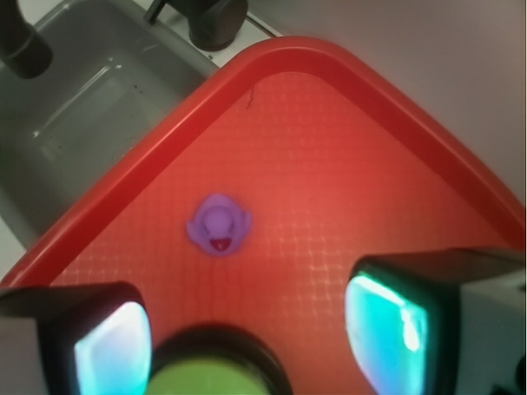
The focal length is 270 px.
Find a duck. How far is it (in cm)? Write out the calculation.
Pixel: (219, 226)
Opposite edges: (202, 249), (237, 203)
Size in the image = √((237 − 202)² + (249 − 203)²) = 58 px
Physical size ≈ 3.2 cm
Depth = focal length × physical size / size in the image = 270 × 3.2 / 58 = 14.9 cm
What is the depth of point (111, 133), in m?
0.217
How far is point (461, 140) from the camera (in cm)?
16.3
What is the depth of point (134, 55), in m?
0.217
